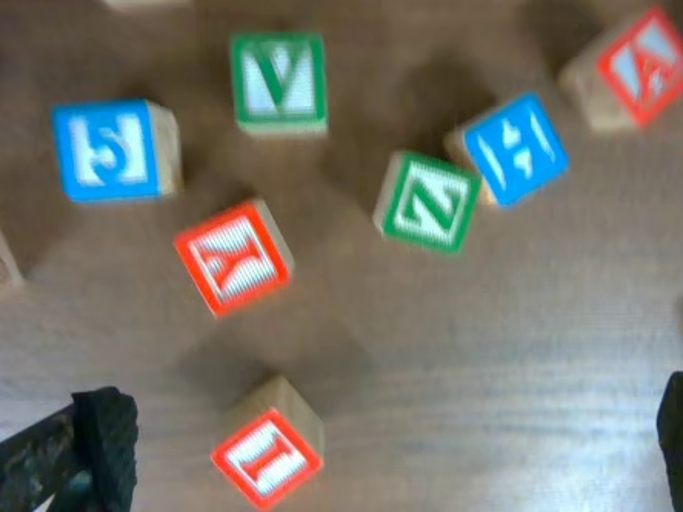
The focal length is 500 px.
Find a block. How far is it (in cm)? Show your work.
Pixel: (116, 136)
Opposite edges: (115, 101), (120, 200)
Span in pixels = sqrt((120 - 115)**2 + (200 - 101)**2) = 99 px
Real span ~ 3.2 cm
Distance from the camera = focal length * real span / span in pixels = 500 * 3.2 / 99 = 16.2 cm
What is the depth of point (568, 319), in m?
0.222
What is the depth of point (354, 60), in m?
0.197
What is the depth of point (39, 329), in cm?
19.7
